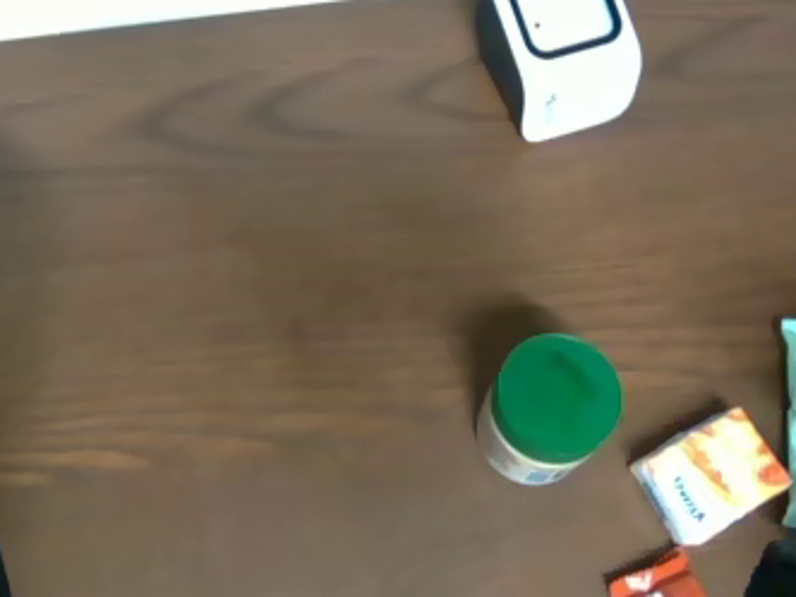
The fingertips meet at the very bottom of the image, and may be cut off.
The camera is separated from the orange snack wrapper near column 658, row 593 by 44.3 centimeters.
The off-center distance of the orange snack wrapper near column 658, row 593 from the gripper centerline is 16.3 centimeters to the right.
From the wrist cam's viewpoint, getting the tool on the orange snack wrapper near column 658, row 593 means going down.
